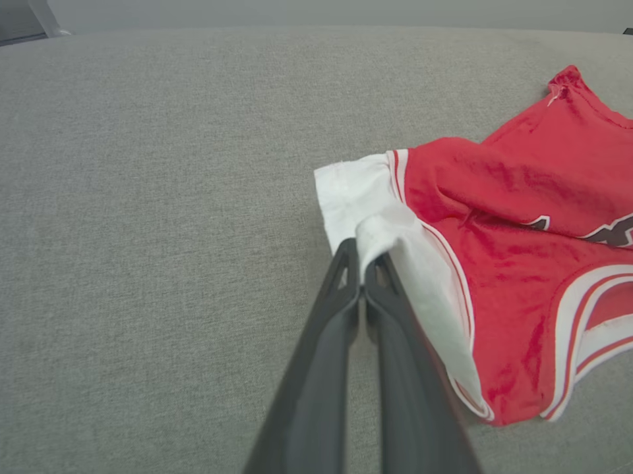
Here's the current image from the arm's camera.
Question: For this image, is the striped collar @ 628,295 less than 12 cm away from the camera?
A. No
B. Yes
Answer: A.

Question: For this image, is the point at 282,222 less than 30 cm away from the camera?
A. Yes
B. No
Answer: A.

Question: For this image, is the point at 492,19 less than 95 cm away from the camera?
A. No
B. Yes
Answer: B.

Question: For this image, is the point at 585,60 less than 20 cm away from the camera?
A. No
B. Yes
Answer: A.

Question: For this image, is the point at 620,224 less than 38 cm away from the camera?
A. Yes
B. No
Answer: A.

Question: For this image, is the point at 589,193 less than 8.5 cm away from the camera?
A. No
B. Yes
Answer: A.

